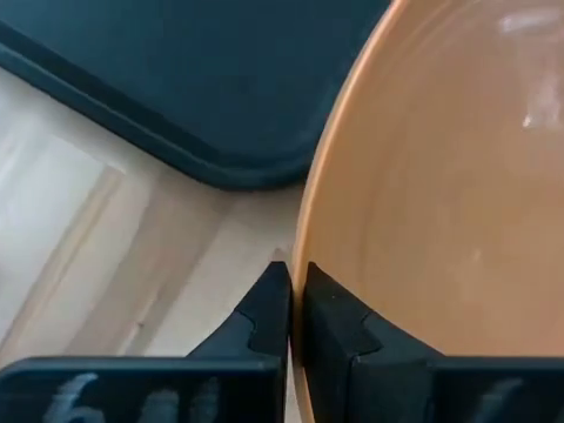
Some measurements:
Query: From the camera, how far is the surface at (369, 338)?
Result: Its depth is about 2.5 inches.
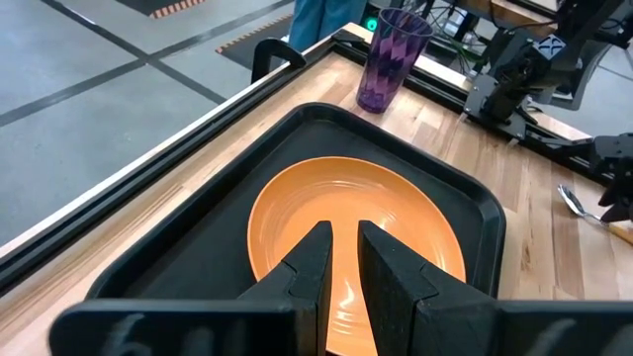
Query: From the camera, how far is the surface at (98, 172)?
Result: Its depth is about 53.1 inches.
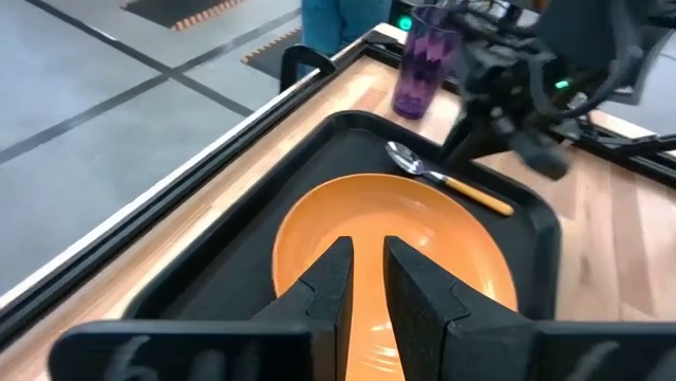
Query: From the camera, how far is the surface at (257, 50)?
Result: Its depth is about 92.1 inches.
